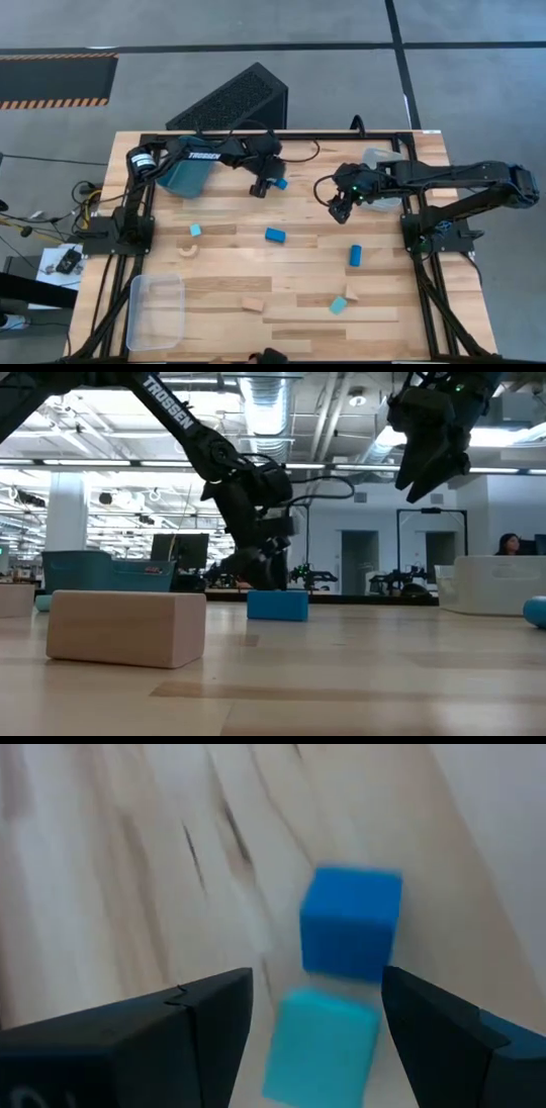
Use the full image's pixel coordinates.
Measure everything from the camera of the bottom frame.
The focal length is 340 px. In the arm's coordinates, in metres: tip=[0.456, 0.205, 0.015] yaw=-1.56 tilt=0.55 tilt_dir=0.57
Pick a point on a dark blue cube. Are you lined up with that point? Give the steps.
Dark blue cube: pixel (350, 921)
Going straight down, the gripper lands at: (326, 980)
Error right in the image ~ 0.011 m
Error up in the image ~ 0.019 m
Image right, in the arm's axes = (cos(yaw), sin(yaw)) = (cos(-1.56), sin(-1.56)) = (0.011, -1.000)
Image up, in the arm's axes = (-sin(yaw), cos(yaw)) = (1.000, 0.011)
Move = error right * image right + error up * image up = 0.011 * (0.011, -1.000) + 0.019 * (1.000, 0.011) = (0.019, -0.011) m
New position = tip + move = (0.456, 0.205) + (0.019, -0.011) = (0.475, 0.194) m
Distance to move = sqrt(0.019**2 + (-0.011)**2) = 0.022 m
Lined up (within 0.02 m)? 0.022 >= 0.02, so no
